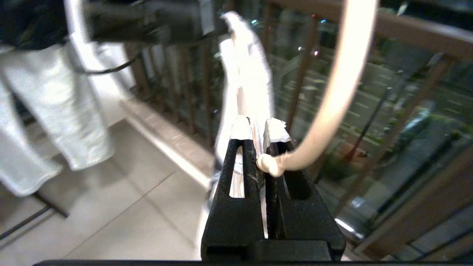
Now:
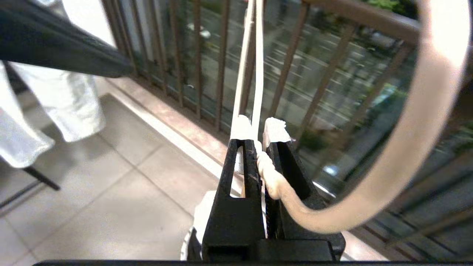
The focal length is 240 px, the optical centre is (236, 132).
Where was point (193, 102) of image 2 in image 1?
[204, 127]
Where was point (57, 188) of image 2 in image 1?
[67, 215]
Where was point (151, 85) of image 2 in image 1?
[164, 110]
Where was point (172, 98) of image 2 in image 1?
[184, 124]
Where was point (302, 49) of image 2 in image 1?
[316, 68]
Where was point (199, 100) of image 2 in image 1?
[210, 124]
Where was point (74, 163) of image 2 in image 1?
[86, 190]
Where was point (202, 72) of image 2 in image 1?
[216, 96]
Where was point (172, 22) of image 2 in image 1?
[181, 46]
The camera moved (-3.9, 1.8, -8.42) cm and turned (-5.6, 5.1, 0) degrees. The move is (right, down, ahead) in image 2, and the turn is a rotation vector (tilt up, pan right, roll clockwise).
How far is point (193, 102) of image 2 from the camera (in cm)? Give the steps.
Same point in image 1: (204, 127)
Lens distortion: small
With the camera's turn undone = (204, 127) rotated by (5.6, -5.1, 0) degrees = (182, 103)
Disparity in x = 182 − 193 = -11 px
Pixels from centre = 182 − 236 = -54 px
Depth = (focal length × move right − pixels from centre × move ahead) ÷ disparity = (240 × (-3.9) − (-54) × (-8.42)) ÷ (-11) = (-936 − 454.68) ÷ (-11) = -1390.68 ÷ (-11) = 126.4 cm
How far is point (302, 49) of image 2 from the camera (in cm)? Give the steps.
Same point in image 1: (316, 68)
Lens distortion: small
With the camera's turn undone = (316, 68) rotated by (5.6, -5.1, 0) degrees = (295, 44)
Disparity in x = 295 − 302 = -7 px, too small to triangulate
Estimated depth ≈ 69.3 cm
